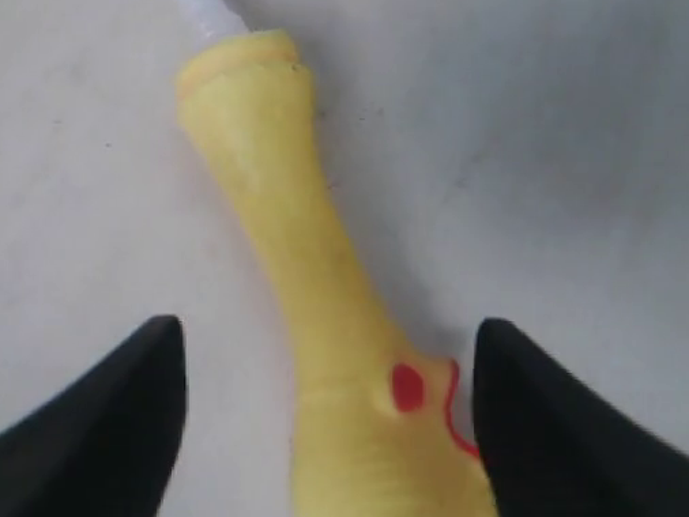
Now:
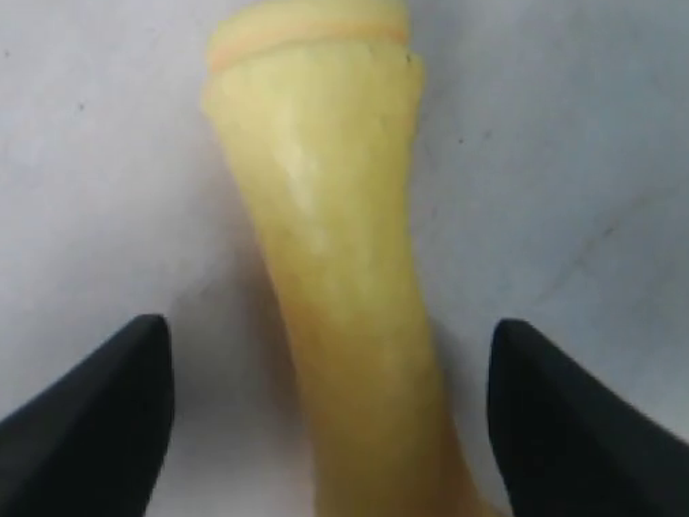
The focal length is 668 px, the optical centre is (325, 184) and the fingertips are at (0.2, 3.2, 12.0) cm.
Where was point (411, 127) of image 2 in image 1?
[309, 110]
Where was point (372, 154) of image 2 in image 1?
[280, 127]
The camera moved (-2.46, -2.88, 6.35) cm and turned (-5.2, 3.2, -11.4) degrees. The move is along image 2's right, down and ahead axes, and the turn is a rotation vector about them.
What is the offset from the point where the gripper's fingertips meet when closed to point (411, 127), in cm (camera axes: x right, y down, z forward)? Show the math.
Match in image 1: (309, 110)
Lens distortion: small
Without the rotation = (309, 110) rotated by (5.2, -3.2, 11.4) degrees = (293, 42)
Shift in x = 293 - 411 = -118 px
Pixels from centre = 293 - 325 = -32 px
Depth = (focal length * move right - pixels from centre * move ahead) / shift = (668 * (-2.46) - (-32) * 6.35) / (-118) = (-1643.28 - (-203.2)) / (-118) = -1440.08 / (-118) = 12.2 cm
Right of the camera = (x - centre x) * depth / focal length = (411 - 325) * 12.2 / 668 = 1.6 cm
Down from the camera = (y - centre y) * depth / focal length = (127 - 184) * 12.2 / 668 = -1.0 cm
Offset = (right, down, depth) - fingertips = (1.6, -1.0, 12.2) - (0.2, 3.2, 12.0) = (1.4, -4.2, 0.2) cm
Between the fingers? no
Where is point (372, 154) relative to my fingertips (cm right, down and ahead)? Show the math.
Match in image 1: (280, 127)
Lens distortion: small
Without the rotation = (280, 127) rotated by (5.2, -3.2, 11.4) degrees = (260, 54)
Shift in x = 260 - 372 = -112 px
Pixels from centre = 260 - 325 = -65 px
Depth = (focal length * move right - pixels from centre * move ahead) / shift = (668 * (-2.46) - (-65) * 6.35) / (-112) = (-1643.28 - (-412.75)) / (-112) = -1230.53 / (-112) = 11.0 cm
Right of the camera = (x - centre x) * depth / focal length = (372 - 325) * 11.0 / 668 = 0.8 cm
Down from the camera = (y - centre y) * depth / focal length = (154 - 184) * 11.0 / 668 = -0.5 cm
Offset = (right, down, depth) - fingertips = (0.8, -0.5, 11.0) - (0.2, 3.2, 12.0) = (0.6, -3.7, -1.0) cm
Between the fingers? no
